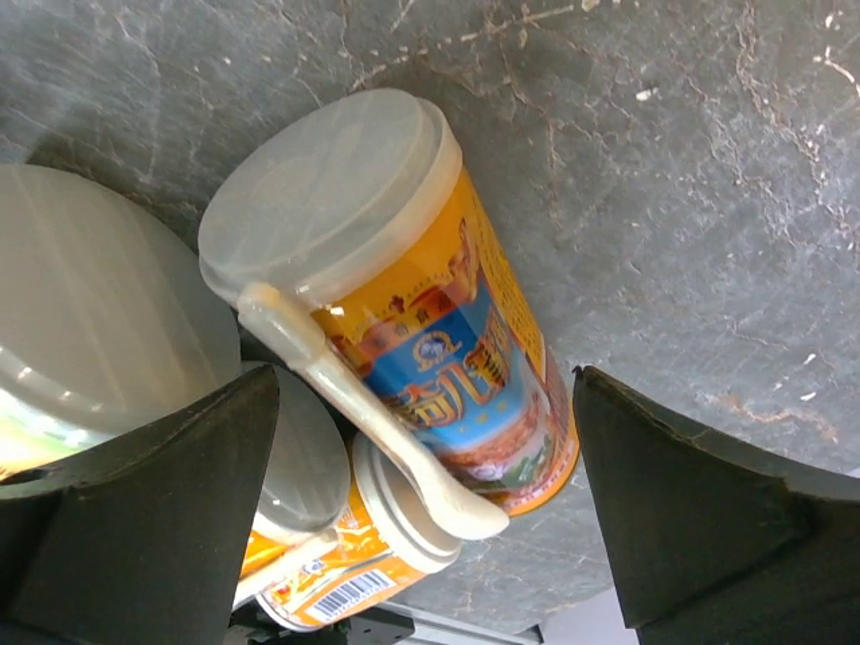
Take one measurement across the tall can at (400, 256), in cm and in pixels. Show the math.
Physical size ≈ 12.6 cm
Opposite edges: (260, 148), (564, 383)
Size in pixels = √((564 - 260)² + (383 - 148)²) = 384 px
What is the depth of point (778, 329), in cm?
27.2
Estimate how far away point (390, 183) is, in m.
0.10
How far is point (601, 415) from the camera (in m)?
0.13
